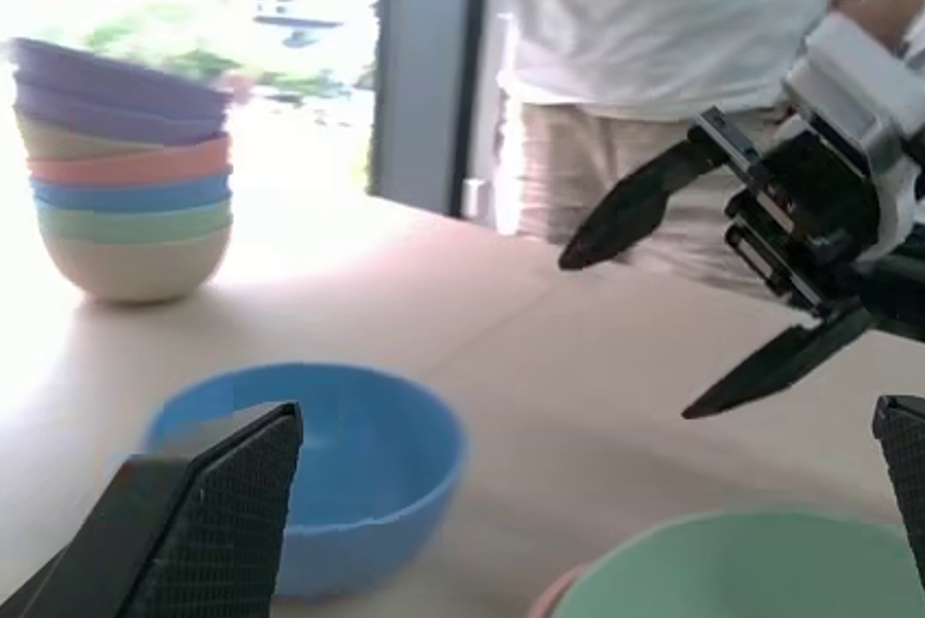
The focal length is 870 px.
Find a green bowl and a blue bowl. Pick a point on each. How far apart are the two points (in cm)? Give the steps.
Green bowl: at (103, 228), depth ≈ 56.4 cm
Blue bowl: at (199, 191), depth ≈ 55.9 cm
Gap across the image ≈ 6.9 cm
Depth gap = 56.4 - 55.9 = 0.5 cm
Total distance = √(gap across the image² + depth gap²) = √(6.9² + 0.5²) = 6.9 cm
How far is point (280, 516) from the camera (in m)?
0.096
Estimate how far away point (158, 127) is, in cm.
53.4
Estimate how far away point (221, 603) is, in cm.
7.7
